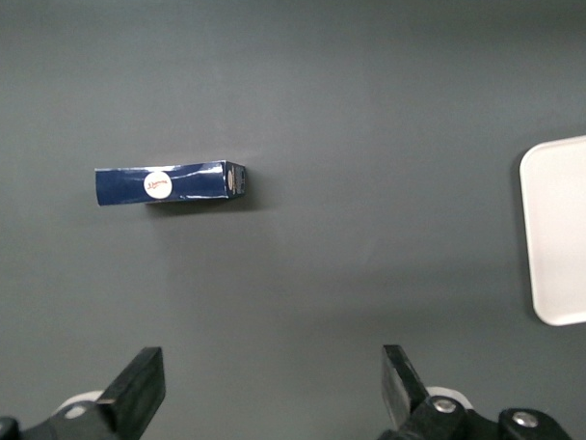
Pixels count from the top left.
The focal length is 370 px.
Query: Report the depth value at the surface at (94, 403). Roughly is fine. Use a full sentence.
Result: The camera sees the surface at (94, 403) at a depth of 11cm.
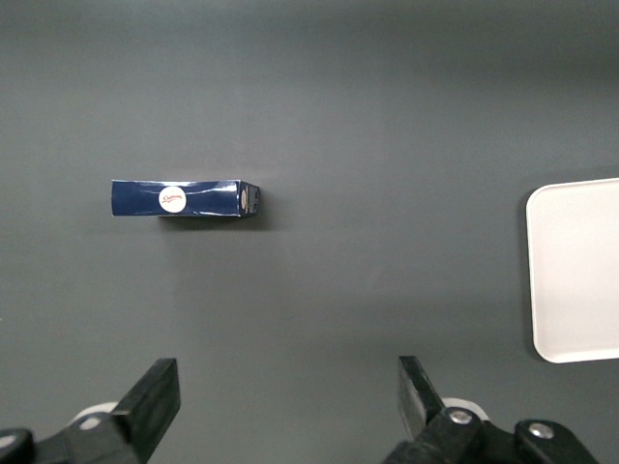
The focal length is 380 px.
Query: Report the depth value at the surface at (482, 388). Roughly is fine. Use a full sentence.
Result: The camera sees the surface at (482, 388) at a depth of 57cm.
